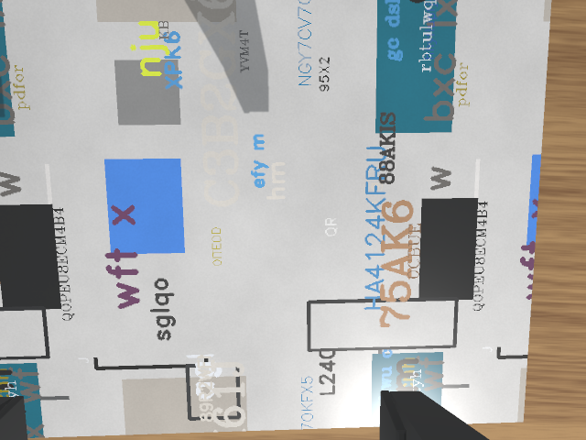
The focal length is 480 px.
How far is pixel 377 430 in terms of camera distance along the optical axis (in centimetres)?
20.7

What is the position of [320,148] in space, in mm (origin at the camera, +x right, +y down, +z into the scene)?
(11, -28, 188)

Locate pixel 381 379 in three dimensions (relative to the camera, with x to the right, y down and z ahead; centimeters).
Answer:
(3.7, 6.7, 20.3)

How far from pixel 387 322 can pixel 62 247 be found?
13.4cm

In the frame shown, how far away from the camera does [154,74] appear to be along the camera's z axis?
0.595 ft

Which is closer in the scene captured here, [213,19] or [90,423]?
[213,19]

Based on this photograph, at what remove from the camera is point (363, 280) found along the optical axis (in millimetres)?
197

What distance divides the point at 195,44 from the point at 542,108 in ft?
0.45

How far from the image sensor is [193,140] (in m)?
0.19

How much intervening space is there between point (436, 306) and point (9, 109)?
0.18 m

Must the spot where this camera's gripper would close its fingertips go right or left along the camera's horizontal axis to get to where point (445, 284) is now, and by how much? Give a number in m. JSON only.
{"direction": "right", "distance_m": 0.082}

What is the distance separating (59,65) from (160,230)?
0.07 metres

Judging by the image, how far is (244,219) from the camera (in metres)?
0.19

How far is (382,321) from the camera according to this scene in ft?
0.66

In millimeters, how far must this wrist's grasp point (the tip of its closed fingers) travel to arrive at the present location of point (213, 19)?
139

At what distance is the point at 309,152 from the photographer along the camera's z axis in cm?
18.8

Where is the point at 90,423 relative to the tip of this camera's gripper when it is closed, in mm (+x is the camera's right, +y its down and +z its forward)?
(-65, 41, 94)

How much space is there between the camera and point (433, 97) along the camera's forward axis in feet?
0.61

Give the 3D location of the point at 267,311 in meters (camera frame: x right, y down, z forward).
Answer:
(-0.010, 0.037, 0.197)

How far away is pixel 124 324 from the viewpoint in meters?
0.20

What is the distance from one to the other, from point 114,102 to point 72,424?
0.13 metres

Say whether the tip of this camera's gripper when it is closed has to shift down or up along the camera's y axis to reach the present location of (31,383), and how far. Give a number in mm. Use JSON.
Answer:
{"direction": "down", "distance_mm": 23}
